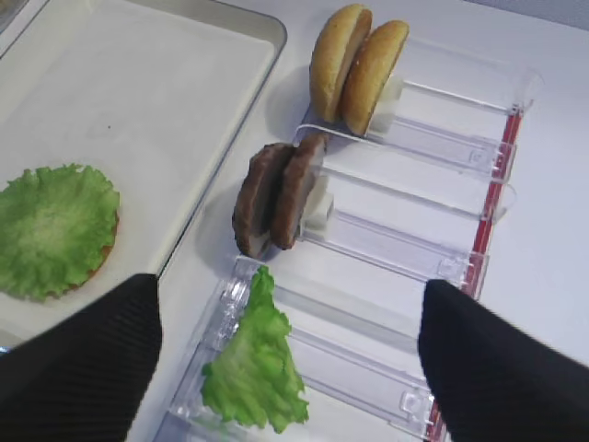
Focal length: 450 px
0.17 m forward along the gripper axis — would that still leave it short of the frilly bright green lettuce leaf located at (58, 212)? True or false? True.
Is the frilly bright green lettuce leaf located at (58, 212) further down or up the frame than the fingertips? Up.
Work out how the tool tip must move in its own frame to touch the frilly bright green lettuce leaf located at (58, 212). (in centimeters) 19.3 cm left, then 7.2 cm down, then 23.9 cm forward.
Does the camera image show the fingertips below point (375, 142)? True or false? True.
